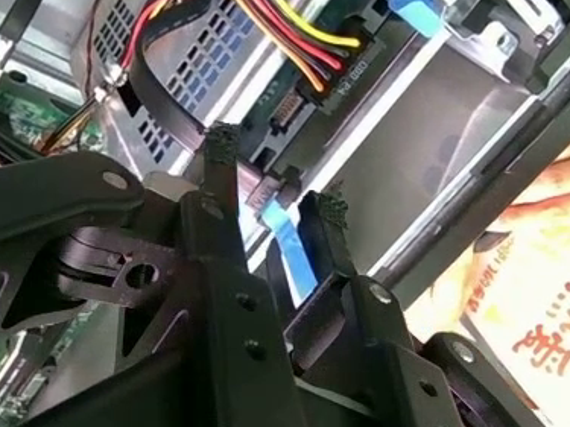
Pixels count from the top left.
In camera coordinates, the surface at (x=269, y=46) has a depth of 0.176 meters.
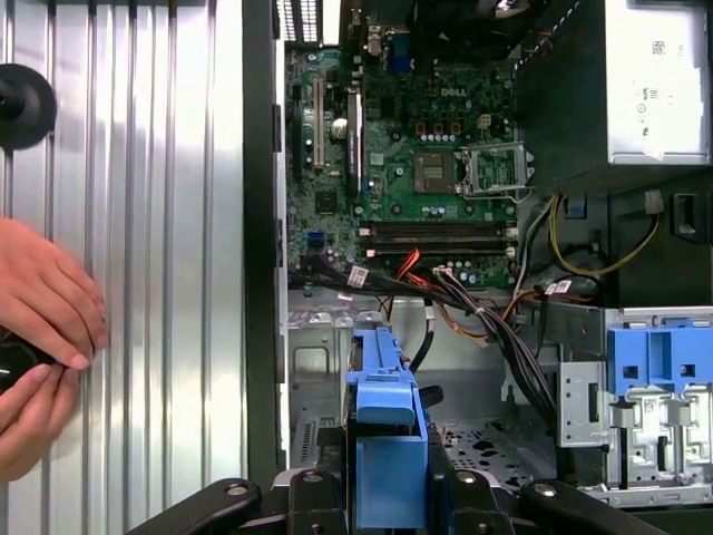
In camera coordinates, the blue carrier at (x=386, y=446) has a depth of 0.127 meters.
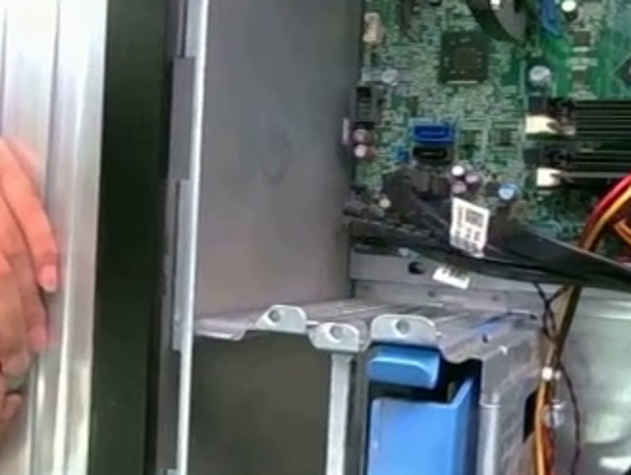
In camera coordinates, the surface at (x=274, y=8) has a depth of 0.280 meters.
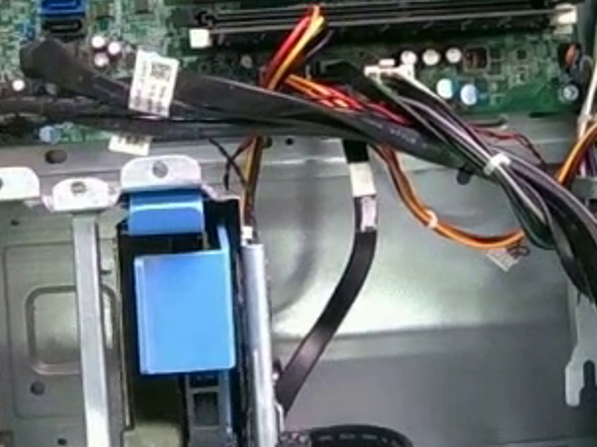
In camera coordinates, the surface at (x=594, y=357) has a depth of 0.291 meters.
